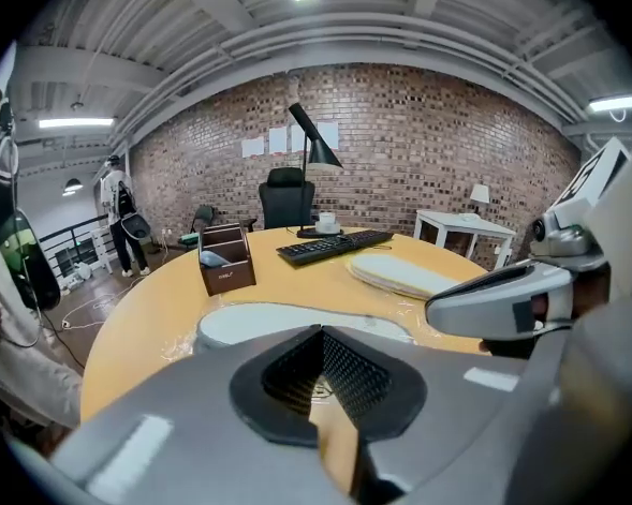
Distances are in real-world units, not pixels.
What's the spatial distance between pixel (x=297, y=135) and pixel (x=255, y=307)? 1.870m
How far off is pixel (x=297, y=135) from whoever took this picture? 1.516m
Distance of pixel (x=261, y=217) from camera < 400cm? yes
